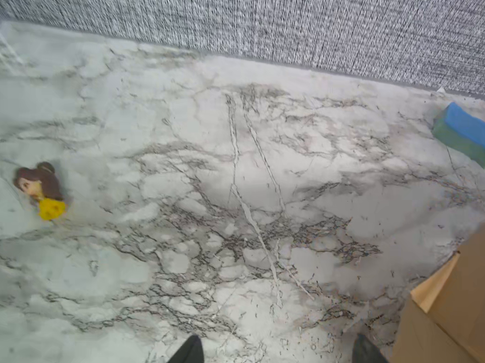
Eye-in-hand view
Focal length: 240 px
Q1. How far sideways must you move the gripper to be aligned with the small figurine?
A. left 24.4 cm
B. right 24.4 cm
A1. A.

Q2. Camera-to-small figurine range?
A. 17.1 cm
B. 24.4 cm
C. 12.0 cm
A2. B.

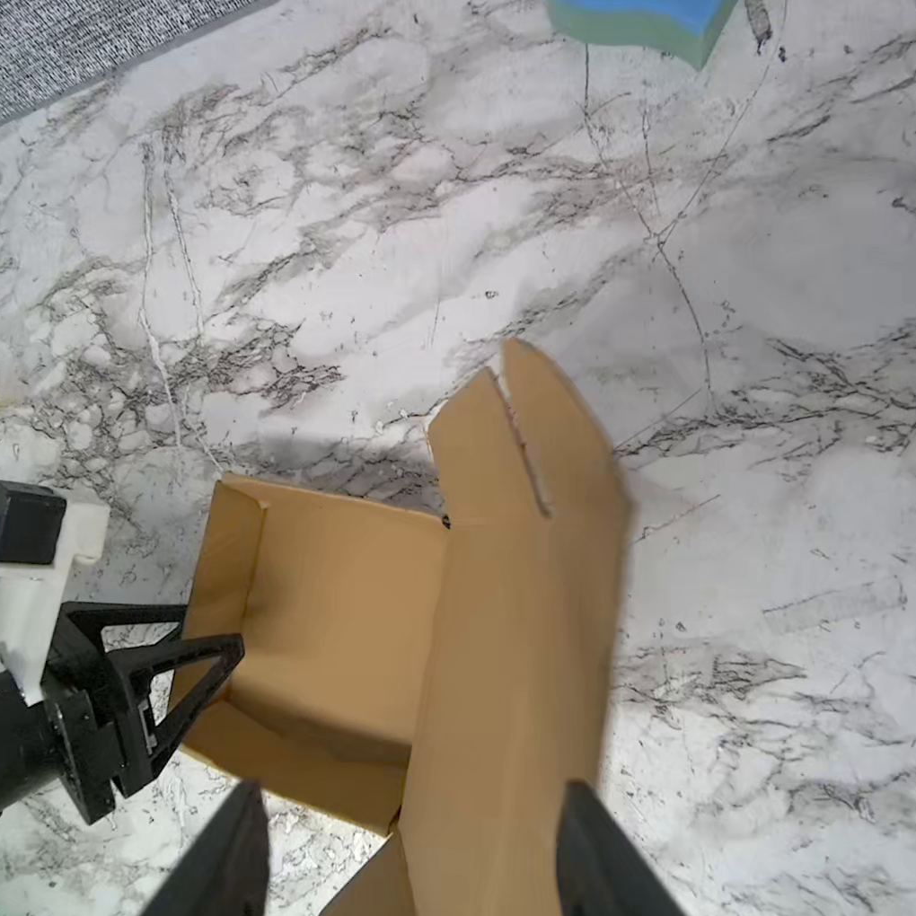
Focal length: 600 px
Q3. How far sideways must you move the gripper to be aligned with the green underside?
A. left 12.7 cm
B. right 12.7 cm
A3. B.

Q4. Camera-to-brown corrugated cardboard box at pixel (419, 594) range?
A. 55.4 cm
B. 36.6 cm
A4. B.

